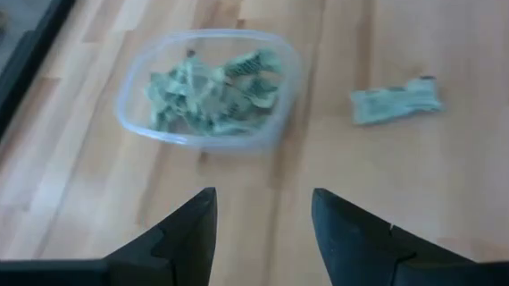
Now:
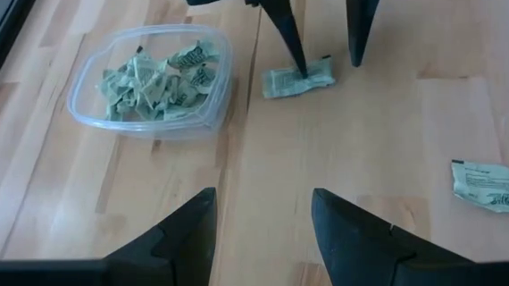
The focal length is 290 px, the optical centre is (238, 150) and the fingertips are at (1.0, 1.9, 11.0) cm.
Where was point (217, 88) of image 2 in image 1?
[279, 103]
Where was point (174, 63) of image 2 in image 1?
[228, 70]
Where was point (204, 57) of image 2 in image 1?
[261, 67]
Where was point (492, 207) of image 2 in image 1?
out of view
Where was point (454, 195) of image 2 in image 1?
out of view
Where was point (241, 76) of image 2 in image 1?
[300, 90]
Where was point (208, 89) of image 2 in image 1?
[265, 103]
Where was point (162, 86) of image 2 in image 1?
[218, 96]
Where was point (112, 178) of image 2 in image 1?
[154, 187]
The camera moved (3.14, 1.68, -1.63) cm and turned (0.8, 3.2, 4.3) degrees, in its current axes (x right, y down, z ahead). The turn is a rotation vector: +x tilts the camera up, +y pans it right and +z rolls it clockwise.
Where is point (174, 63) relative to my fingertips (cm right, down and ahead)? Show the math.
Same point in image 1: (228, 70)
Lens distortion: small
With the camera's turn undone = (228, 70) rotated by (-0.8, -3.2, -4.3) degrees = (206, 76)
Disparity in x = 206 - 174 = 32 px
Pixels from centre = 206 - 238 = -32 px
Depth = (focal length × move right - pixels from centre × move ahead) / disparity = (290 × 3.14 - (-32) × (-1.63)) / 32 = (910.6 - 52.16) / 32 = 858.44 / 32 = 26.8 cm
Right of the camera = (x - centre x) × depth / focal length = (174 - 238) × 26.8 / 290 = -5.9 cm
Down from the camera = (y - centre y) × depth / focal length = (63 - 150) × 26.8 / 290 = -8.0 cm
Offset = (right, down, depth) - fingertips = (-5.9, -8.0, 26.8) - (1.0, 1.9, 11.0) = (-6.9, -9.9, 15.8) cm
Would closing now pinch that exact spot? no
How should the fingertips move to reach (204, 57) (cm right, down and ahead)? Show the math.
Same point in image 1: (261, 67)
Lens distortion: small
With the camera's turn undone = (261, 67) rotated by (-0.8, -3.2, -4.3) degrees = (239, 71)
Disparity in x = 239 - 204 = 35 px
Pixels from centre = 239 - 238 = 1 px
Depth = (focal length × move right - pixels from centre × move ahead) / disparity = (290 × 3.14 - 1 × (-1.63)) / 35 = (910.6 - (-1.63)) / 35 = 912.23 / 35 = 26.1 cm
Right of the camera ≈ -3.2 cm
Down from the camera ≈ -8.3 cm
Offset = (right, down, depth) - fingertips = (-3.2, -8.3, 26.1) - (1.0, 1.9, 11.0) = (-4.2, -10.2, 15.1) cm
Would closing now pinch that exact spot? no
